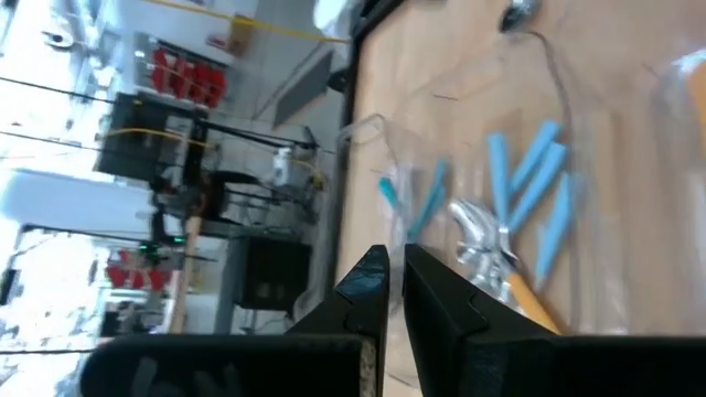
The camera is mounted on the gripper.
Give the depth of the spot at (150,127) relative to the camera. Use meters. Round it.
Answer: approximately 2.69 meters
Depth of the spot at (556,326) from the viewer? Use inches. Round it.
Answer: approximately 11 inches
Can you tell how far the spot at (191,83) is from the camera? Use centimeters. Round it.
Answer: approximately 473 centimeters
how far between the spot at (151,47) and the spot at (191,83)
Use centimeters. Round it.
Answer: approximately 60 centimeters
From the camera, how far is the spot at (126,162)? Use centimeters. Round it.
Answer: approximately 266 centimeters
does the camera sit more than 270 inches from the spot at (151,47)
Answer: no
